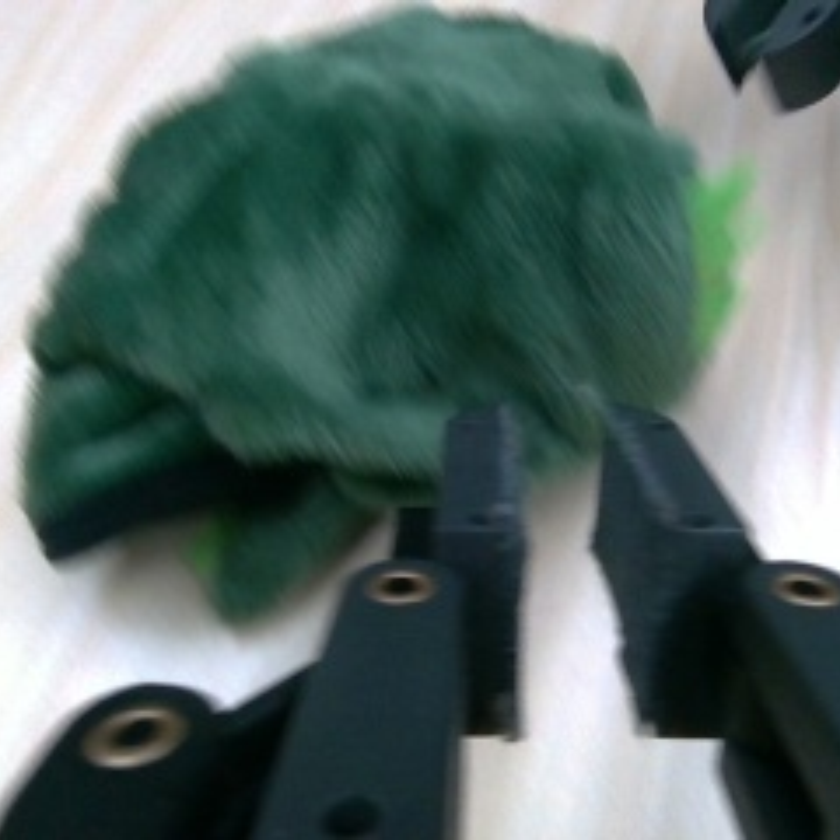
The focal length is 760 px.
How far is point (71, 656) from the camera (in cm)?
16.3
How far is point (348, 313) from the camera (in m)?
0.154
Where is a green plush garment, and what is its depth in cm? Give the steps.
Position in the image: (383, 246)
Endpoints: (25, 443), (666, 136)
Apparent span = √((666 − 25)² + (443 − 136)²) = 711 px
Actual span ≈ 14.9 cm
Distance = focal length × actual span ÷ apparent span = 760 × 14.9 ÷ 711 = 15.9 cm
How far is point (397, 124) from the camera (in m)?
0.150
